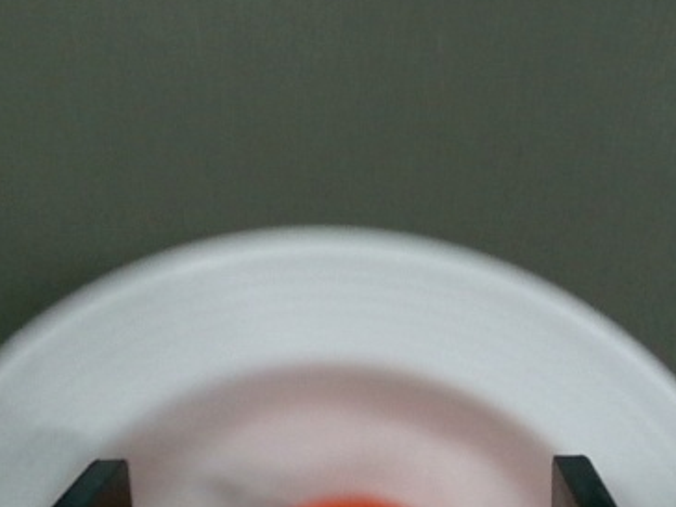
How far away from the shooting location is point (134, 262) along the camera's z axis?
20.2 cm

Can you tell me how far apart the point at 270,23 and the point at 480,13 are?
5.6 centimetres

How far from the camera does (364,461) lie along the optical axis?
0.189 meters

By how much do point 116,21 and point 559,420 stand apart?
155 mm

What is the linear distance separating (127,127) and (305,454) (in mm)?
100

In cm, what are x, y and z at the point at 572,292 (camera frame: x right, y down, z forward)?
(6.4, 1.1, 19.1)

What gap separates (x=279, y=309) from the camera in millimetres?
171

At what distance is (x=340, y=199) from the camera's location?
195mm

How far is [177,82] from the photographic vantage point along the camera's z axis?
19.7 cm

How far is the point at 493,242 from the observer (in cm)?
19.2

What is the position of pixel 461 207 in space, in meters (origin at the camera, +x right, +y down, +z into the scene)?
(0.033, -0.013, 0.192)

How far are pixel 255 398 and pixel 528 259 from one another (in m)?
0.080

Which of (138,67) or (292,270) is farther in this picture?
(138,67)

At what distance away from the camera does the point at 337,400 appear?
184 millimetres

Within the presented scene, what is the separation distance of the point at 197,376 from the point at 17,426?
4.3 cm

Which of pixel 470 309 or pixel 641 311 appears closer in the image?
pixel 470 309

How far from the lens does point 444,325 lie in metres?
0.169

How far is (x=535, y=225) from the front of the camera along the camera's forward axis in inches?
7.49

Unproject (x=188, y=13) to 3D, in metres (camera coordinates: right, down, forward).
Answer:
(-0.040, -0.065, 0.195)

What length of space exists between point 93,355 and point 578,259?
4.90 inches

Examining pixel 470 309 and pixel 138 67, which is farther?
pixel 138 67
